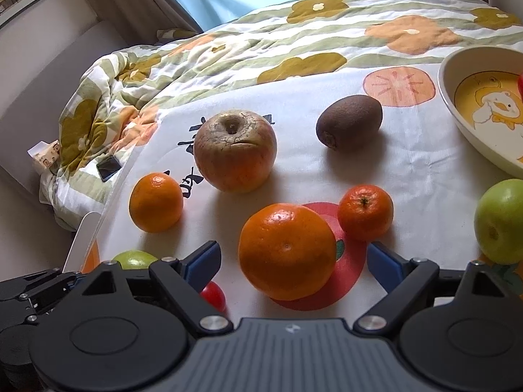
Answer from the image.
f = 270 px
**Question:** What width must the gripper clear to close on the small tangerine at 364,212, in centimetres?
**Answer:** about 3.9 centimeters

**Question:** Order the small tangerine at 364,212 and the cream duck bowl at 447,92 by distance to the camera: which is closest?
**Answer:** the small tangerine

